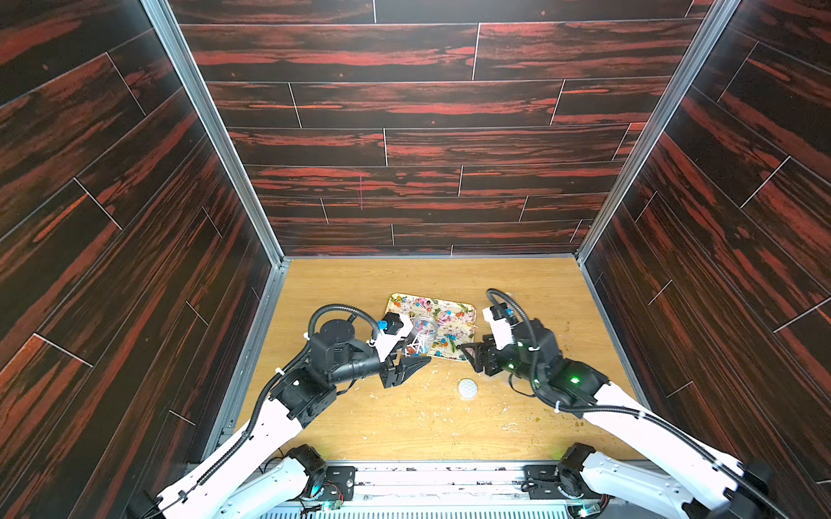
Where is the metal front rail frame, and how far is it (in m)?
(387, 489), 0.750 m
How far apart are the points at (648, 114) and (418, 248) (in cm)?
78.0
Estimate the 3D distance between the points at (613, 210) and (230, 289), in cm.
124.7
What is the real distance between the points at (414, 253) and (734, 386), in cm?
96.1
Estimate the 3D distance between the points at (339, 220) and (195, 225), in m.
0.427
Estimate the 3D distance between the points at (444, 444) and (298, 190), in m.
0.865
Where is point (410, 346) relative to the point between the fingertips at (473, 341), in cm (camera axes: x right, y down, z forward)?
-14.9, -0.9, -12.0
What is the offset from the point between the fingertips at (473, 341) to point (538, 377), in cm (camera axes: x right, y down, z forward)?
7.9, 3.2, -19.7
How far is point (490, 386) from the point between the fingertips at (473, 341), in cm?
22.6
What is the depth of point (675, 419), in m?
0.822
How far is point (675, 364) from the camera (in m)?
0.812
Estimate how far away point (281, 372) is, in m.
0.548
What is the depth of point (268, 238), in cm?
114.7
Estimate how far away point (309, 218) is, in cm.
109.2
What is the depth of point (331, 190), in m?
1.010
